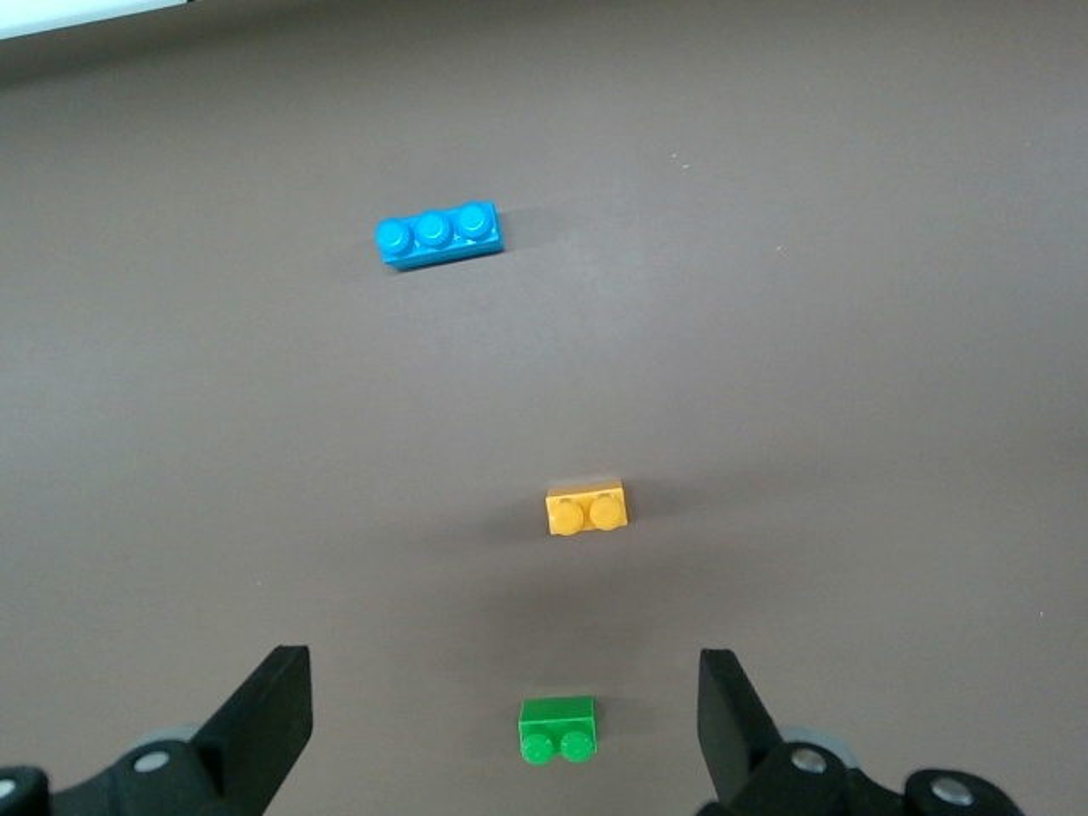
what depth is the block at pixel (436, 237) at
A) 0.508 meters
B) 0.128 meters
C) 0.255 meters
A
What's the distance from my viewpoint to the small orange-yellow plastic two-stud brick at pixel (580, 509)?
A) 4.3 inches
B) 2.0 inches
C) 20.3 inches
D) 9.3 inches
C
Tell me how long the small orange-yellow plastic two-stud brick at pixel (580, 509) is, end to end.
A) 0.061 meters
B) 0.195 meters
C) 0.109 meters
A
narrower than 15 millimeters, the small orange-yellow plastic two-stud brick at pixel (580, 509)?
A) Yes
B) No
B
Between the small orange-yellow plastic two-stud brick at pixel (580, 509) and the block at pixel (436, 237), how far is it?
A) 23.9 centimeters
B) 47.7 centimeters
A
